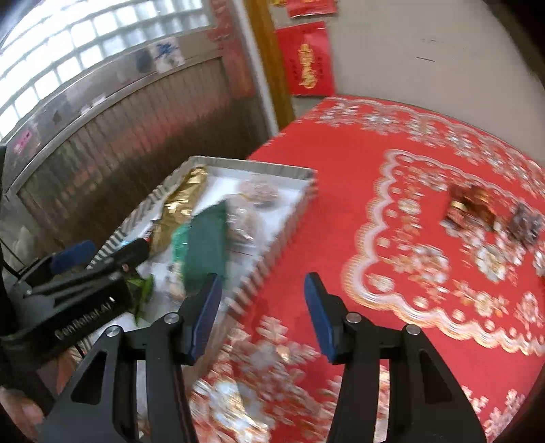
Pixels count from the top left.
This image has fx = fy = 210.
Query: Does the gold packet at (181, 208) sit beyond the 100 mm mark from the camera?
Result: yep
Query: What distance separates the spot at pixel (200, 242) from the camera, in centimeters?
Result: About 19.7 cm from the camera.
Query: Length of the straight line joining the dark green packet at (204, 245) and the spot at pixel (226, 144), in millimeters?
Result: Close to 472 mm.
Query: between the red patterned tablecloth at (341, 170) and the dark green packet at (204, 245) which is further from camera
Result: The red patterned tablecloth, by depth.
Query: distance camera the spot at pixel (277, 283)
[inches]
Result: The camera is 7.7 in from the spot at pixel (277, 283).
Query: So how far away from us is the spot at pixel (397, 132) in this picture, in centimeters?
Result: I'd say 32.8 cm.
